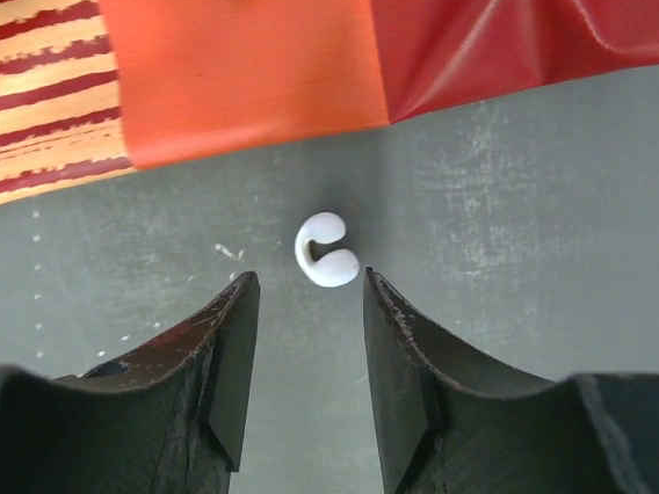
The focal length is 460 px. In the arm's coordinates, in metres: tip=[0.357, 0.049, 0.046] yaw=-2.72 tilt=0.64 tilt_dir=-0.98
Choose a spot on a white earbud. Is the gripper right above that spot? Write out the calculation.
White earbud: pixel (337, 268)
Where the gripper would land: (320, 256)
Gap right in the image ≈ 0.007 m
Gap up in the image ≈ -0.004 m
Image right, in the arm's axes = (cos(yaw), sin(yaw)) = (cos(-2.72), sin(-2.72)) = (-0.912, -0.409)
Image up, in the arm's axes = (-sin(yaw), cos(yaw)) = (0.409, -0.912)
Move = gap right × image right + gap up × image up = 0.007 × (-0.912, -0.409) + (-0.004) × (0.409, -0.912) = (-0.008, 0.001) m
Goal = tip + move = (0.357, 0.049) + (-0.008, 0.001) = (0.349, 0.050) m
Distance to move = √((-0.008)² + 0.001²) = 0.008 m
Lined up (within 0.02 m)? 0.008 < 0.02, so yes
